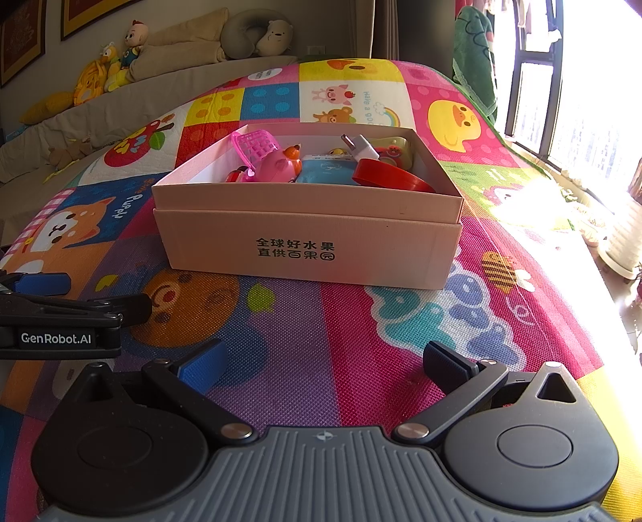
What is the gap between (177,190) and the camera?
0.169 meters

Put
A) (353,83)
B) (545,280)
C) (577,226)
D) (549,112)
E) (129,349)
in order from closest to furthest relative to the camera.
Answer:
(129,349) < (545,280) < (577,226) < (353,83) < (549,112)

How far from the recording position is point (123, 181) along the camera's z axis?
38.2cm

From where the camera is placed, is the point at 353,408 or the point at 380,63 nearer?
the point at 353,408

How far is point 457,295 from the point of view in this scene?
190 millimetres

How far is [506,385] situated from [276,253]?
150mm

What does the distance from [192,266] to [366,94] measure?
17.43 inches

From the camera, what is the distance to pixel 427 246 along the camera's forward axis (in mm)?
172

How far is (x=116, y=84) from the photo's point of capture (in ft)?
3.130

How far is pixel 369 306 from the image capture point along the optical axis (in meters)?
0.183

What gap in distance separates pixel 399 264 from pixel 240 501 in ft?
0.533

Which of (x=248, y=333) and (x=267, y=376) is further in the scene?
(x=248, y=333)

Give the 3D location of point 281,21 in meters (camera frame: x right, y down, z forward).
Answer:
(-0.184, -1.072, 0.942)

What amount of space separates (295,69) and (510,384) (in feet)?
2.022

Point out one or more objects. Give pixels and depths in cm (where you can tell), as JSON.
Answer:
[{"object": "colourful play mat", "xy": [321, 341], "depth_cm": 16.2}, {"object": "pink pig toy", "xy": [277, 169], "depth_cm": 22.9}, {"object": "pink net scoop", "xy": [253, 147]}, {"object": "small yellow-green toy", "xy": [395, 151], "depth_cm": 27.9}, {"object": "beige sofa", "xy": [169, 76], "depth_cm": 95.2}, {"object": "blue pouch", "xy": [325, 173], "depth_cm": 24.6}]

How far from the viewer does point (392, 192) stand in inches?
6.20

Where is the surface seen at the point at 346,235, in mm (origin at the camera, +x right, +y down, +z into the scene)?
(13, -21, 173)

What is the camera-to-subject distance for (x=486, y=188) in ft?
1.225
